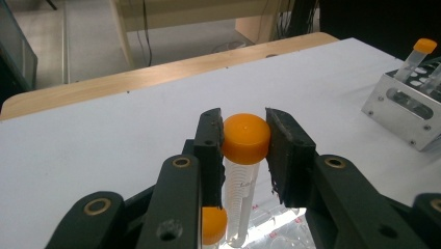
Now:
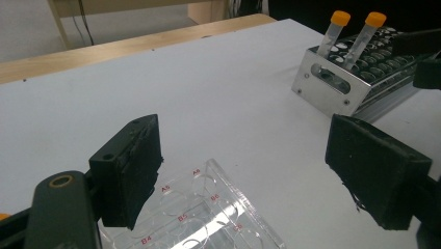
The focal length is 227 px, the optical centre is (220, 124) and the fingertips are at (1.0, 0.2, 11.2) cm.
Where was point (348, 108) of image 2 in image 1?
[429, 134]
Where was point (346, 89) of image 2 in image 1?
[426, 115]
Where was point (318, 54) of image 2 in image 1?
[396, 78]
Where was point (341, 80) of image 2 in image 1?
[419, 105]
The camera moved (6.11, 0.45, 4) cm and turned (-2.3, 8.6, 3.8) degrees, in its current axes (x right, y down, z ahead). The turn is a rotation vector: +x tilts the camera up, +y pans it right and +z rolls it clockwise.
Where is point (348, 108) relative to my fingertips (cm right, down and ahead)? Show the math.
In image 1: (429, 134)
Lens distortion: small
With the camera's turn undone = (429, 134) rotated by (2.3, -8.6, -3.8) degrees = (373, 113)
Parallax in x = 373 − 348 = 25 px
Pixels from centre = 373 − 220 = 153 px
Depth = (focal length × move right − pixels from centre × move ahead) / parallax = (227 × 6.11 − 153 × 4) / 25 = (1386.97 − 612) / 25 = 774.97 / 25 = 31.0 cm
Right of the camera ≈ 17.7 cm
Down from the camera ≈ -2.3 cm
From the fingertips = (right, down, depth) − fingertips = (17.7, -2.3, 31.0) − (1.0, 0.2, 11.2) = (16.7, -2.5, 19.8) cm
Would the fingertips close on that exact spot? no
